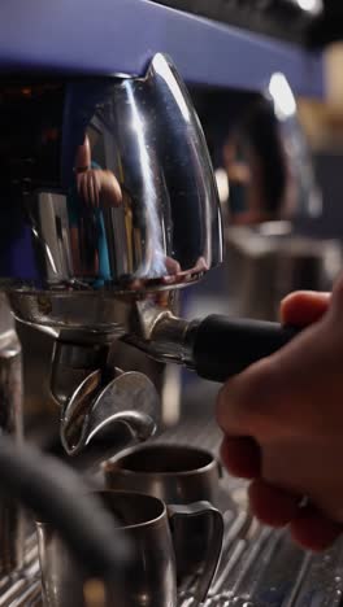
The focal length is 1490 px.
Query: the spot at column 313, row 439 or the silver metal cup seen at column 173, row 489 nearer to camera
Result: The spot at column 313, row 439
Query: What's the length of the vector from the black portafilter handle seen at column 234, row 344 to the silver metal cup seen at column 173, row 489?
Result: 16.4cm
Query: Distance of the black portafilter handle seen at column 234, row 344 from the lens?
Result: 73.4cm
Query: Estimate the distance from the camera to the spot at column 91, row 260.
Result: 71.4cm
